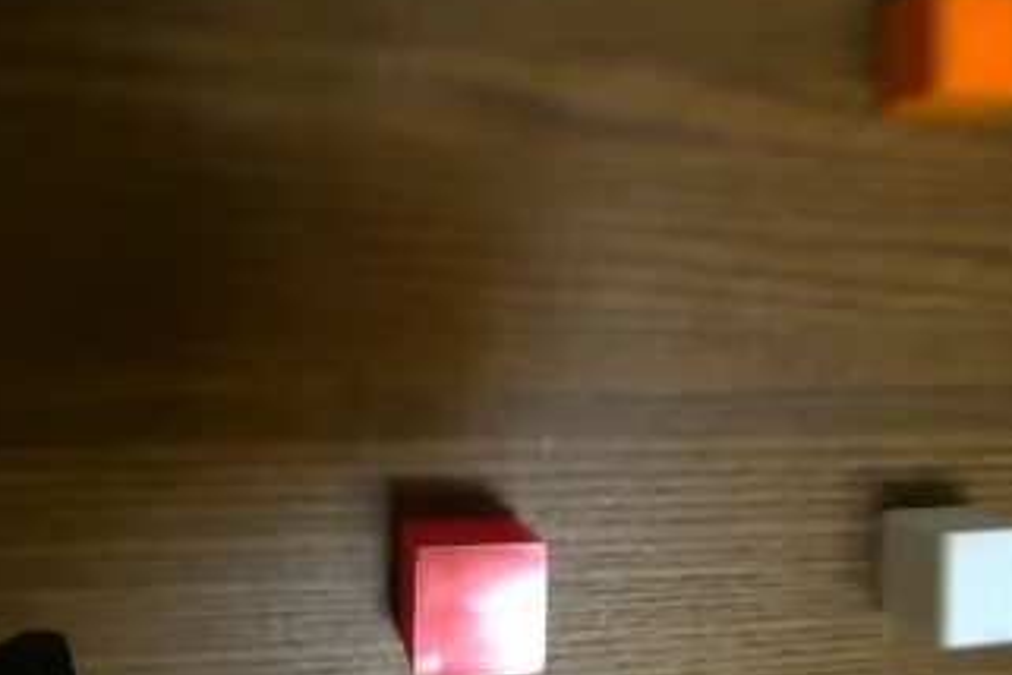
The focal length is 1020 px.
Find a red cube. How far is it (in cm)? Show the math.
Pixel: (471, 559)
Edges: (398, 600), (546, 600)
Size in the image = 546 − 398 = 148 px
Real size ≈ 2.8 cm
Depth = focal length × real size ÷ size in the image = 1020 × 2.8 ÷ 148 = 19.3 cm
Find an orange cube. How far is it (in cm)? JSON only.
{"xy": [969, 20], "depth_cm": 22.2}
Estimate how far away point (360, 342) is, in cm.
21.4
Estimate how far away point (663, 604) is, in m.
0.232
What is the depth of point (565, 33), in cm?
22.5
